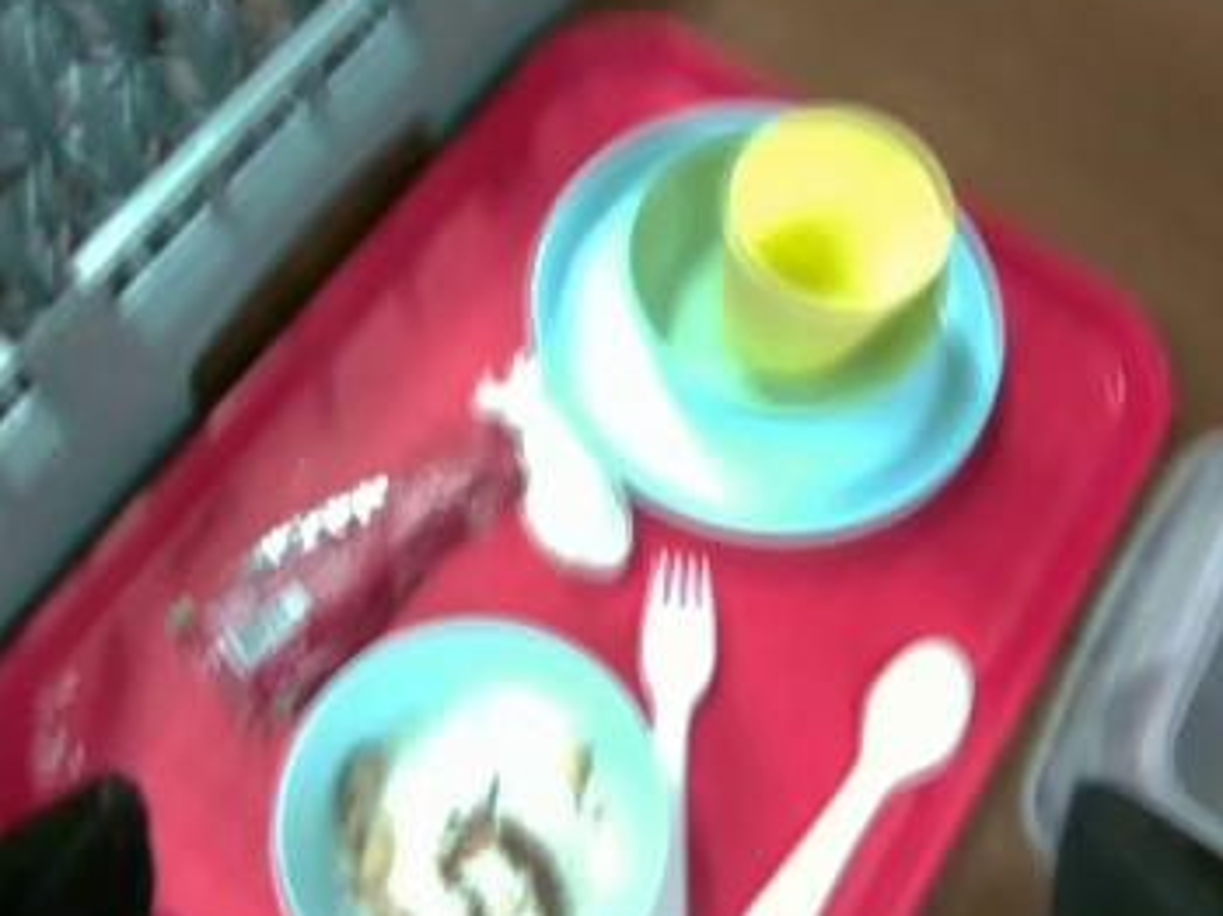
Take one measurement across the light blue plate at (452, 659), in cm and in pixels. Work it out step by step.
Actual size: about 12.4 cm
Opposite edges: (274, 828), (669, 828)
Size in pixels = 669 - 274 = 395 px
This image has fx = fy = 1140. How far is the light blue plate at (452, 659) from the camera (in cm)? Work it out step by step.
Depth = focal length * actual size / size in pixels = 1140 * 12.4 / 395 = 35.8 cm
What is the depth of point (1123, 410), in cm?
45.7
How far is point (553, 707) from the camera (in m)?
0.388
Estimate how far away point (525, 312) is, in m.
0.457
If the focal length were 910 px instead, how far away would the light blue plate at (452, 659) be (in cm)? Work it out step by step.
Depth = focal length * actual size / size in pixels = 910 * 12.4 / 395 = 28.6 cm
